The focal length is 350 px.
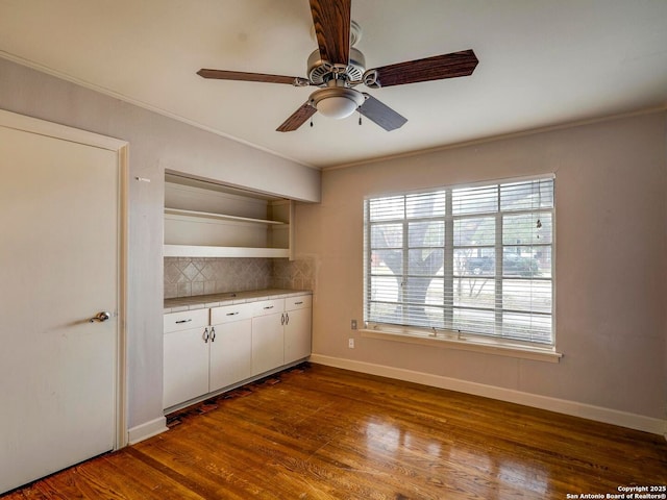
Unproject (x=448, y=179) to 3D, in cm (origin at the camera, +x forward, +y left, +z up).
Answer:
(365, -121, 74)

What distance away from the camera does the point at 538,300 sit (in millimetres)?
3199

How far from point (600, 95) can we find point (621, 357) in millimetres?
2064

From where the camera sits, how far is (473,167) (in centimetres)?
351

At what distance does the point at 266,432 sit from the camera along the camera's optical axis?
2695mm

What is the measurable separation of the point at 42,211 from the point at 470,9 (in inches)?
104

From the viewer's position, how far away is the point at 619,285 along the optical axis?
285 cm

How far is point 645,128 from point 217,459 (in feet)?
13.3

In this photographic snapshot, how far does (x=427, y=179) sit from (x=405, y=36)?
2.08 meters

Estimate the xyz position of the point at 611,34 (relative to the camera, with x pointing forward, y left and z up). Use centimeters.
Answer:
(180, -144, 111)

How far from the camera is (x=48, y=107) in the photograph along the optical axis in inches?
85.9

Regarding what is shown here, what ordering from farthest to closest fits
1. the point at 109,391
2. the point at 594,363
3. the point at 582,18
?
the point at 594,363 > the point at 109,391 > the point at 582,18

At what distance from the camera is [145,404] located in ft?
8.70

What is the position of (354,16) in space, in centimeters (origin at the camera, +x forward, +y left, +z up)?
(166, -10, 112)

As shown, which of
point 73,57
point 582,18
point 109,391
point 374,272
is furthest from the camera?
point 374,272

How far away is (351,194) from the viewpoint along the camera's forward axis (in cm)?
429

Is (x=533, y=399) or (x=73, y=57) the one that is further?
(x=533, y=399)

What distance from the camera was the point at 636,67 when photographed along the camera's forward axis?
2.11 meters

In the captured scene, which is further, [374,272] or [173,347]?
[374,272]

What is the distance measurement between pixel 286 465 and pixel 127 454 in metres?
1.12

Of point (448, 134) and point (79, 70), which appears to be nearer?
point (79, 70)

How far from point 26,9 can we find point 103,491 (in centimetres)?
258

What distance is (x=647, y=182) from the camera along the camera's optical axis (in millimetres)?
2762
